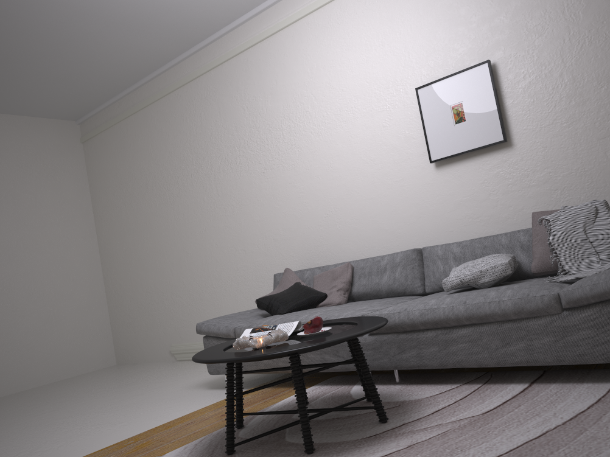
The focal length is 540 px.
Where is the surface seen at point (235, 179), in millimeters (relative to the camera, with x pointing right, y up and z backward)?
(-685, 489, -5380)

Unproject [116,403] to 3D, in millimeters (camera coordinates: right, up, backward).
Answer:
(-1466, -1361, -4261)

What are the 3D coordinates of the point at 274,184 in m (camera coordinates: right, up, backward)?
(-0.28, 0.41, -5.05)

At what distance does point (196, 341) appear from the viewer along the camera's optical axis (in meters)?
5.93

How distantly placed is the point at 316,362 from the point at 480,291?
3.65 ft

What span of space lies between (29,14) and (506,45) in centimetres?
376

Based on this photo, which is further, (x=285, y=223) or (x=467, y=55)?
(x=285, y=223)

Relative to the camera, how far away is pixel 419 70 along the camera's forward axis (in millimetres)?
4032

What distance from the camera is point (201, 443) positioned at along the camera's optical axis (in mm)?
2621

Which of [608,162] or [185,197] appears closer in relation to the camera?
[608,162]

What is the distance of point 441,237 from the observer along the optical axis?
4.00m

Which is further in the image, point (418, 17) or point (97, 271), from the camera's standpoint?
point (97, 271)

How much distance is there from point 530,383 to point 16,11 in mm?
4606

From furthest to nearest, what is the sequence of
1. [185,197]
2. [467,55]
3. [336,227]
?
[185,197], [336,227], [467,55]

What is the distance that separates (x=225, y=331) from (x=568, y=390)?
90.2 inches

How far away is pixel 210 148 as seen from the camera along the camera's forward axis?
5594mm

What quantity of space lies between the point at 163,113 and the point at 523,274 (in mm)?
4345

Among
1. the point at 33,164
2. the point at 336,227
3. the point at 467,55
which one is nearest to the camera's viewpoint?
the point at 467,55

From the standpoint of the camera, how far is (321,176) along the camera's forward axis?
469 cm

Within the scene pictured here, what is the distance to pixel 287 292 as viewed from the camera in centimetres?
407

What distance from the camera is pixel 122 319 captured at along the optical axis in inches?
269

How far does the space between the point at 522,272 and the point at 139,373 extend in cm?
412

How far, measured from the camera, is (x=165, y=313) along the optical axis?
20.5 ft
